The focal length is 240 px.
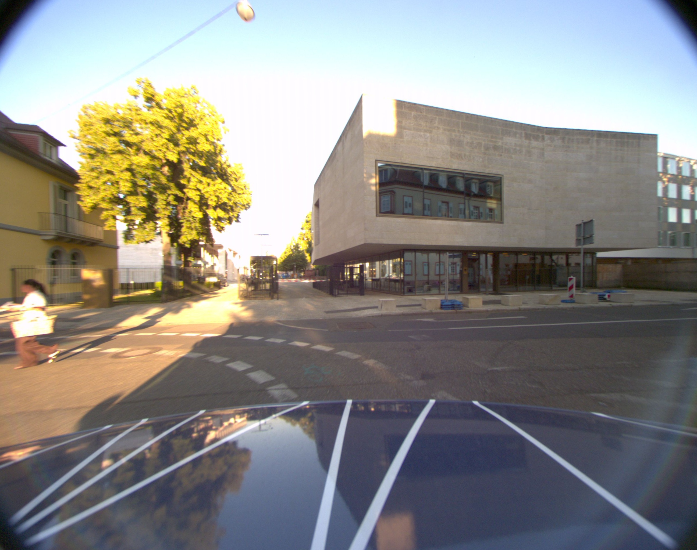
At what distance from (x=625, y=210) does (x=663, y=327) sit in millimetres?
13371

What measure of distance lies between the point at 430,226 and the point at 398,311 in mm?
5145

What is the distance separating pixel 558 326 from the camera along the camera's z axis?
25.8 ft

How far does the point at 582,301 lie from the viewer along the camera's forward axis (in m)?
11.8

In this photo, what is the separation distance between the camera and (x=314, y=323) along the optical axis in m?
9.08

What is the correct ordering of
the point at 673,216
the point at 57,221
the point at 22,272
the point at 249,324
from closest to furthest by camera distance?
the point at 249,324, the point at 22,272, the point at 57,221, the point at 673,216

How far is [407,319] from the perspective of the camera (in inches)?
389

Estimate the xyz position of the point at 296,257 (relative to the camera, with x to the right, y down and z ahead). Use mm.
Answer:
(-12375, -4781, 56798)

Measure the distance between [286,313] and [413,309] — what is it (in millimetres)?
5926

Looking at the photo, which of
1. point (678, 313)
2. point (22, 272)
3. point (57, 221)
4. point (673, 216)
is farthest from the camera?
point (673, 216)

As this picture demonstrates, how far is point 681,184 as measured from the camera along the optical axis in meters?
33.2

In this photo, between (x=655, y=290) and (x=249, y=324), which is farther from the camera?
(x=655, y=290)

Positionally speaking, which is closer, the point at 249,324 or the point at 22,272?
the point at 249,324

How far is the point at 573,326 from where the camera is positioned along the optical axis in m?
7.87

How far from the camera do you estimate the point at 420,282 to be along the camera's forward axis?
106 ft

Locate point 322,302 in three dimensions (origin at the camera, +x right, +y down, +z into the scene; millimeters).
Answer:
(-1626, 1442, 14416)

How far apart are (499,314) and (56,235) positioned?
76.2ft

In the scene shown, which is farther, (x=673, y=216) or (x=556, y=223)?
(x=673, y=216)

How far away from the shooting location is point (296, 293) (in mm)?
19769

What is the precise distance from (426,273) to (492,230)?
18967mm

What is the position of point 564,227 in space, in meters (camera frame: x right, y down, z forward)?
(13.49, -3.18, 15.38)

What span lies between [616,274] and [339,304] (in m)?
24.0

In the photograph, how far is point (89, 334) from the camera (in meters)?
8.03
